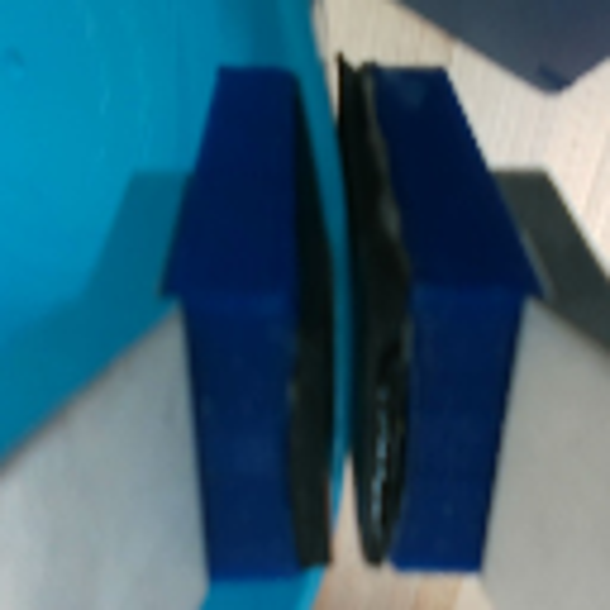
lens-to-point (540, 64) distance = 35.5 cm
point (512, 83) / point (559, 121) distance = 3.4 cm
point (488, 78) depth = 36.1 cm
point (559, 121) camera distance = 36.2 cm
point (559, 150) z distance from camera = 36.7 cm
point (545, 30) depth (from camera) = 34.9 cm
